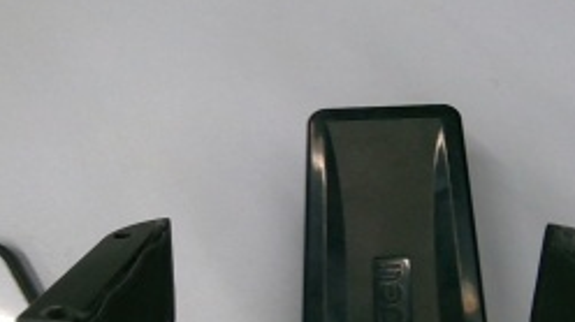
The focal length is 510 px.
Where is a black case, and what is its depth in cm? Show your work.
Pixel: (397, 318)
Endpoints: (307, 298), (483, 298)
Apparent span = 483 - 307 = 176 px
Real span ≈ 4.6 cm
Depth = focal length * real span / apparent span = 510 * 4.6 / 176 = 13.3 cm
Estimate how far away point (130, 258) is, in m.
0.081
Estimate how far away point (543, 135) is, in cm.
18.1
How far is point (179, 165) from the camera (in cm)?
19.2
